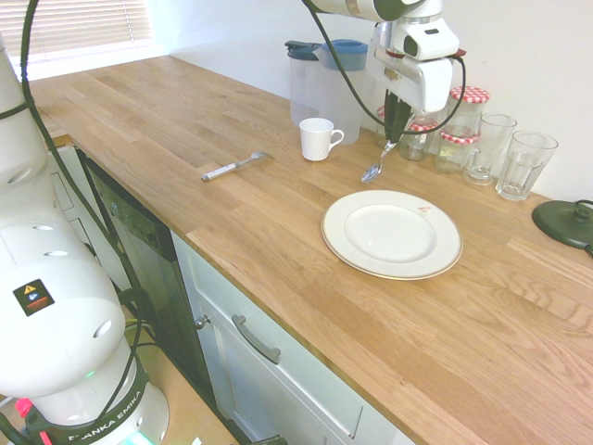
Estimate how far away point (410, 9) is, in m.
0.469
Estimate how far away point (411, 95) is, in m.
0.573
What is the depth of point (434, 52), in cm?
50.9
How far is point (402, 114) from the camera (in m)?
0.641
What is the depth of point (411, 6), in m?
0.461
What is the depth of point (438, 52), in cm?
51.1
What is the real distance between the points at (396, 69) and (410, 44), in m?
0.076
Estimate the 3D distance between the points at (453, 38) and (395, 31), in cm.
8.2
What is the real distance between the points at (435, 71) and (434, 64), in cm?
1.0
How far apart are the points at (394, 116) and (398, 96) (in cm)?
3.9
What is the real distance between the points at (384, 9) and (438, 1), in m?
0.123
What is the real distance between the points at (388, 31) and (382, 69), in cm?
9.2
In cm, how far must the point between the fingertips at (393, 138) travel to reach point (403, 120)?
5.0
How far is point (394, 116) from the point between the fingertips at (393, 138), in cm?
5.4
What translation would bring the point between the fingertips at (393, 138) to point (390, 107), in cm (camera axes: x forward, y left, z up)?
-4.1, 1.6, 4.7
